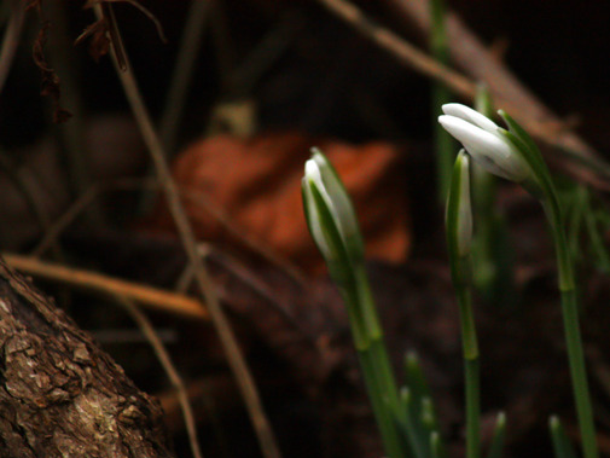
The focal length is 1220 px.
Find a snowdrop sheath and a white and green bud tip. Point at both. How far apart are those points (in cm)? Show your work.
Snowdrop sheath: at (336, 201), depth ≈ 21.7 cm
White and green bud tip: at (331, 216), depth ≈ 20.9 cm
Gap across the image ≈ 0.3 cm
Depth gap = 21.7 - 20.9 = 0.8 cm
Straight-line distance = sqrt(gap across the image^2 + depth gap^2) = sqrt(0.3^2 + 0.8^2) = 0.9 cm
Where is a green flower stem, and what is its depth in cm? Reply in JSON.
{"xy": [580, 383], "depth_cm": 21.0}
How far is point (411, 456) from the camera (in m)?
0.228
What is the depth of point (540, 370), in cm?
28.6
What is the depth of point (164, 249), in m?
0.309
